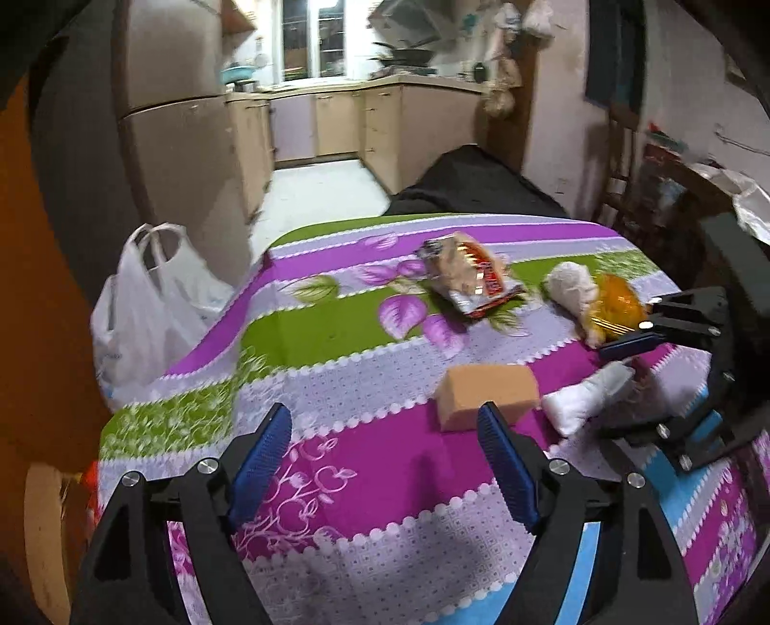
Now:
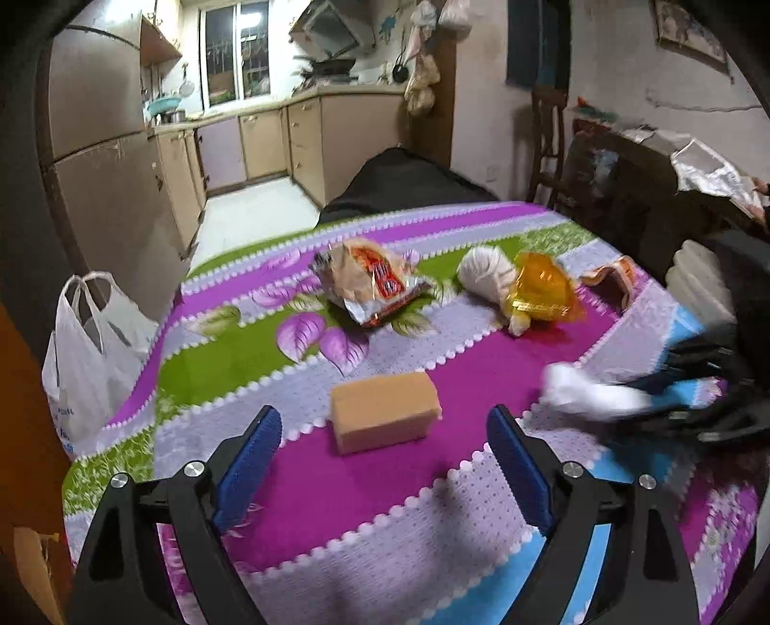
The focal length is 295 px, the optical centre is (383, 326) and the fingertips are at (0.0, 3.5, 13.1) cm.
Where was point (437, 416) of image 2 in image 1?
[534, 407]
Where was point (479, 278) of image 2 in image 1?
[566, 290]
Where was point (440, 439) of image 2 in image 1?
[530, 428]
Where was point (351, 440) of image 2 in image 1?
[456, 418]
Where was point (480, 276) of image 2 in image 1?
[568, 288]
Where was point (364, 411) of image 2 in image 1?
[474, 393]
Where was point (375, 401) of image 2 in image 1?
[489, 385]
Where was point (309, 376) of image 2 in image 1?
[412, 355]
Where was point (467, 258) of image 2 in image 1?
[558, 270]
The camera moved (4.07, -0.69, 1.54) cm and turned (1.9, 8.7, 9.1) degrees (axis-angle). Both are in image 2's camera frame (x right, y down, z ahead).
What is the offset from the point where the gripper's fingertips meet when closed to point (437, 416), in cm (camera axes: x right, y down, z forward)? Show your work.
In image 1: (534, 407)
Lens distortion: too large to triangulate
Estimated depth ~ 13.9 cm
Right of the camera ~ 2.6 cm
Down from the camera ~ 4.5 cm
Offset = (right, down, depth) - fingertips = (2.6, 4.5, 13.9) - (0.0, 3.5, 13.1) = (2.6, 1.0, 0.8) cm
Between the fingers? maybe
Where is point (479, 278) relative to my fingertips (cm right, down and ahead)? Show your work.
In image 1: (566, 290)
Lens distortion: too large to triangulate
Estimated depth ~ 22.8 cm
Right of the camera ~ 7.7 cm
Down from the camera ~ -3.9 cm
Offset = (right, down, depth) - fingertips = (7.7, -3.9, 22.8) - (0.0, 3.5, 13.1) = (7.7, -7.4, 9.7) cm
Between the fingers? no
